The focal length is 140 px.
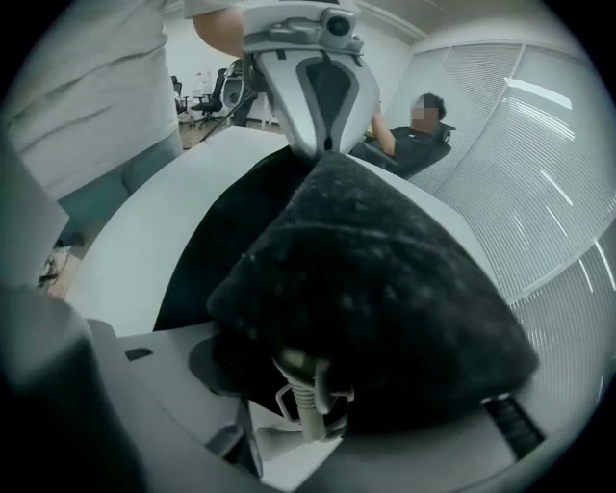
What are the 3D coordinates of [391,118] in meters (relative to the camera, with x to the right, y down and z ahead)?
(1.258, -1.949, 1.686)

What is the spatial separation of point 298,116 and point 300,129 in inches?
0.44

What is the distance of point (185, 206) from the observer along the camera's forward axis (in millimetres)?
156

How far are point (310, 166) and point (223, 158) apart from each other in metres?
0.235

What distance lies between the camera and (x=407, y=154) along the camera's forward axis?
0.645 m

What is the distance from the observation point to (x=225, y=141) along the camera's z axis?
0.279 metres

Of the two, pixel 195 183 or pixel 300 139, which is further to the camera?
pixel 195 183

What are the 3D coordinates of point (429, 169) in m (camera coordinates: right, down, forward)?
(1.156, -0.716, 1.093)

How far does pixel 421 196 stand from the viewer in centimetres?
38.0

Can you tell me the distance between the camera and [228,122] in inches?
91.43

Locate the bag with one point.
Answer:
[375,260]

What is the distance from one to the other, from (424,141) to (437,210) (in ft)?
1.848

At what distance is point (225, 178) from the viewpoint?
7.99 inches

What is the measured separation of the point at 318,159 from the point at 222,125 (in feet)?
11.987

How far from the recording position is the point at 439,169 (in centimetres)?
98.4

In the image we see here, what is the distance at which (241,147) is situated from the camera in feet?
0.888

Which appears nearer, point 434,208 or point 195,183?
point 195,183
